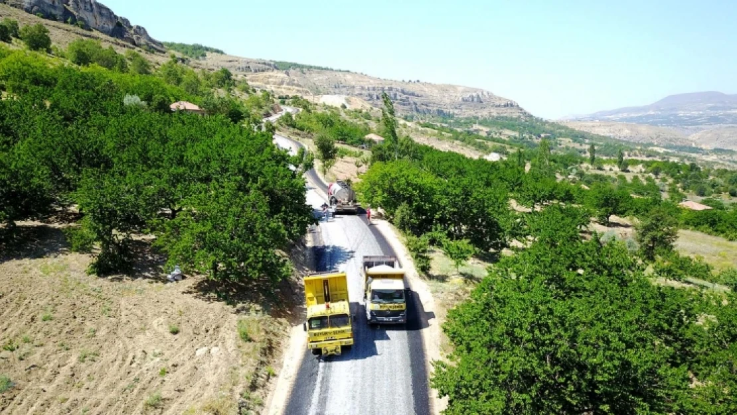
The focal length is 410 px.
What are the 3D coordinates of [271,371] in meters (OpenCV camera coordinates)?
(-5.19, 8.81, 22.17)

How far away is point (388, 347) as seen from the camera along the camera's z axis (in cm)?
2455

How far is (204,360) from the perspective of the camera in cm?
2134

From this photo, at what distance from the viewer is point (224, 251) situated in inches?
1028

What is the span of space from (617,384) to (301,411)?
1379 centimetres

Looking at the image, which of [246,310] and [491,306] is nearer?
[491,306]

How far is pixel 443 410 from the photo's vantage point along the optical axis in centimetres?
1955

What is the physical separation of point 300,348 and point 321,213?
25.6m

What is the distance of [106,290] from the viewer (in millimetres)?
25500

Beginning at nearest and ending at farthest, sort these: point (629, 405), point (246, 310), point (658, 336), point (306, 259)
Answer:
1. point (629, 405)
2. point (658, 336)
3. point (246, 310)
4. point (306, 259)

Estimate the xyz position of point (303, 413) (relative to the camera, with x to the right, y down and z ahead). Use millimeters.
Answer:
(-3046, 9686, 19422)

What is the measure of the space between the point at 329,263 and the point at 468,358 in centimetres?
2006

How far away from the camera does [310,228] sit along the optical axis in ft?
146

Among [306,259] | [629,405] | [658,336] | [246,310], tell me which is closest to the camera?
[629,405]

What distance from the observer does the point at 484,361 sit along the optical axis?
1691 centimetres

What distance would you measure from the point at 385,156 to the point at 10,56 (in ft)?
214

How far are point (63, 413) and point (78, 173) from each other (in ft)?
74.0

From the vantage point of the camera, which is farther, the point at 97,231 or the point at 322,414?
the point at 97,231

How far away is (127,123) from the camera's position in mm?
42719

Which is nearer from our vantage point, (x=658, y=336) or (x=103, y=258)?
(x=658, y=336)

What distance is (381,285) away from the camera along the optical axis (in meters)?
26.2

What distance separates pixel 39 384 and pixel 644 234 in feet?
233

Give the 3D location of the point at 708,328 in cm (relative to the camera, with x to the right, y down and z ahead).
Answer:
(1775, 630, 2153)
